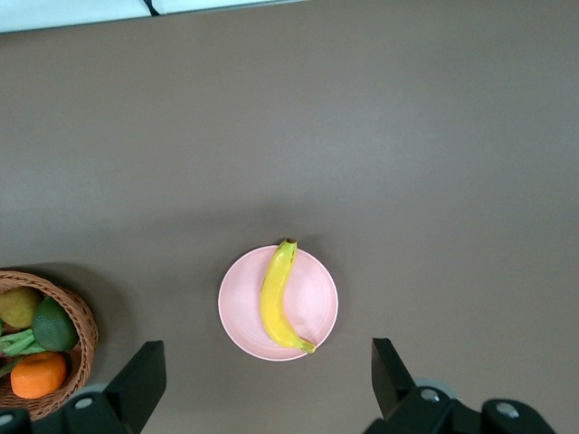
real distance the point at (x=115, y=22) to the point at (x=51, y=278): 44.3cm
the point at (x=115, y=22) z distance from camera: 55.9cm
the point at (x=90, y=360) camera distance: 55.0cm
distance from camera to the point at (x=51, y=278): 60.1cm
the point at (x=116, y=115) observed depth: 57.3cm
